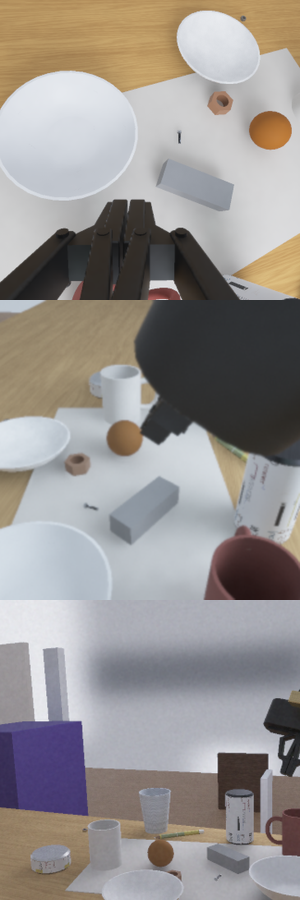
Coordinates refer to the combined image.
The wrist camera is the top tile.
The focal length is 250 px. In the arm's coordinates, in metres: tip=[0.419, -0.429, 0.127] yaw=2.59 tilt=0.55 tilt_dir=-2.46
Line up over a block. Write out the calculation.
Block: at (195, 186)
Spot straight below the gripper: (108, 222)
Offset right in the picture: about 0.104 m
Offset up in the picture: about 0.041 m
Picture right, in the arm's axes = (cos(yaw), sin(yaw)) = (cos(2.59), sin(2.59)) = (-0.852, 0.524)
Picture up, in the arm's axes = (-sin(yaw), cos(yaw)) = (-0.524, -0.852)
Move = offset right * picture right + offset up * picture up = 0.104 * (-0.852, 0.524) + 0.041 * (-0.524, -0.852) = (-0.110, 0.020) m
Goal = tip + move = (0.419, -0.429) + (-0.110, 0.020) = (0.309, -0.409) m
Length of the move = sqrt((-0.110)^2 + 0.020^2) = 0.112 m
Lined up to begin with (within 0.02 m)? 0.112 >= 0.02, so no
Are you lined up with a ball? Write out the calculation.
Ball: at (270, 130)
Spot straight below the gripper: (108, 222)
Offset right in the picture: about 0.209 m
Offset up in the picture: about 0.116 m
Picture right, in the arm's axes = (cos(yaw), sin(yaw)) = (cos(2.59), sin(2.59)) = (-0.852, 0.524)
Picture up, in the arm's axes = (-sin(yaw), cos(yaw)) = (-0.524, -0.852)
Move = offset right * picture right + offset up * picture up = 0.209 * (-0.852, 0.524) + 0.116 * (-0.524, -0.852) = (-0.239, 0.011) m
Goal = tip + move = (0.419, -0.429) + (-0.239, 0.011) = (0.180, -0.418) m
Length of the move = sqrt((-0.239)^2 + 0.011^2) = 0.239 m
Lined up (within 0.02 m)? 0.239 >= 0.02, so no
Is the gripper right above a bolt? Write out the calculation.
Bolt: at (179, 136)
Spot straight below the gripper: (108, 222)
Offset right in the picture: about 0.094 m
Offset up in the picture: about 0.116 m
Picture right, in the arm's axes = (cos(yaw), sin(yaw)) = (cos(2.59), sin(2.59)) = (-0.852, 0.524)
Picture up, in the arm's axes = (-sin(yaw), cos(yaw)) = (-0.524, -0.852)
Move = offset right * picture right + offset up * picture up = 0.094 * (-0.852, 0.524) + 0.116 * (-0.524, -0.852) = (-0.141, -0.050) m
Goal = tip + move = (0.419, -0.429) + (-0.141, -0.050) = (0.278, -0.479) m
Length of the move = sqrt((-0.141)^2 + (-0.050)^2) = 0.150 m
Lined up (within 0.02 m)? 0.150 >= 0.02, so no
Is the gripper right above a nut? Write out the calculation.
Nut: at (223, 99)
Spot straight below the gripper: (108, 222)
Offset right in the picture: about 0.168 m
Offset up in the picture: about 0.181 m
Picture right, in the arm's axes = (cos(yaw), sin(yaw)) = (cos(2.59), sin(2.59)) = (-0.852, 0.524)
Picture up, in the arm's axes = (-sin(yaw), cos(yaw)) = (-0.524, -0.852)
Move = offset right * picture right + offset up * picture up = 0.168 * (-0.852, 0.524) + 0.181 * (-0.524, -0.852) = (-0.238, -0.066) m
Goal = tip + move = (0.419, -0.429) + (-0.238, -0.066) = (0.181, -0.495) m
Length of the move = sqrt((-0.238)^2 + (-0.066)^2) = 0.247 m
Lined up (within 0.02 m)? 0.247 >= 0.02, so no
